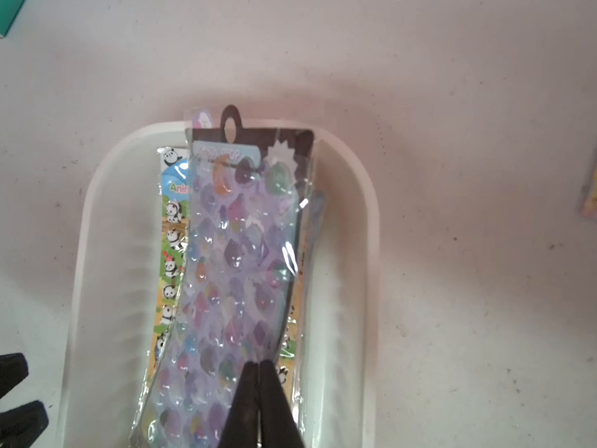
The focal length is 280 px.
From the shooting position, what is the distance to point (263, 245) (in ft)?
0.440

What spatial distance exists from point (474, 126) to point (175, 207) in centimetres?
21.5

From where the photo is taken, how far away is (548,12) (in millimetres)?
216

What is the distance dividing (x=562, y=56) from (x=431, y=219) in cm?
13.4

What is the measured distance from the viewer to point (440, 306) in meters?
0.201

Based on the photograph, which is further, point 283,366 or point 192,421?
point 283,366

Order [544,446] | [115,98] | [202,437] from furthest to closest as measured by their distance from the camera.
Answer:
[115,98], [544,446], [202,437]

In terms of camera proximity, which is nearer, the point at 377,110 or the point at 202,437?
the point at 202,437

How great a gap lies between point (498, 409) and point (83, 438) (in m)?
0.261

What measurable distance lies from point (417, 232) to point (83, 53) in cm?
32.1

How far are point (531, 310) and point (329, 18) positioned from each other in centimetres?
23.7

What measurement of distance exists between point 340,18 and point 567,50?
0.153 m

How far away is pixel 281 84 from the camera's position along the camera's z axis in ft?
0.715

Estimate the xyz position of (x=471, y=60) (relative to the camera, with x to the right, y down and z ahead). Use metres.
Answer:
(0.120, -0.108, 0.215)

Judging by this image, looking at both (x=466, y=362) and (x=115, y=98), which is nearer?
(x=466, y=362)

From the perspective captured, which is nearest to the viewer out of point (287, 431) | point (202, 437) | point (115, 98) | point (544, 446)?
point (287, 431)

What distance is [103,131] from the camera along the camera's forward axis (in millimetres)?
220

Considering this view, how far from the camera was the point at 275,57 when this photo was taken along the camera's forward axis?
220 mm

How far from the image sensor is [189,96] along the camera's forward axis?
220 millimetres

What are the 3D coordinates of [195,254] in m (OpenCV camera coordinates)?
(-0.058, 0.016, 0.147)

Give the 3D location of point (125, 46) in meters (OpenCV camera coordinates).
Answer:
(-0.157, -0.150, 0.227)

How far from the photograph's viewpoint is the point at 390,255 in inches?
8.05

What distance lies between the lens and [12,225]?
0.706 feet
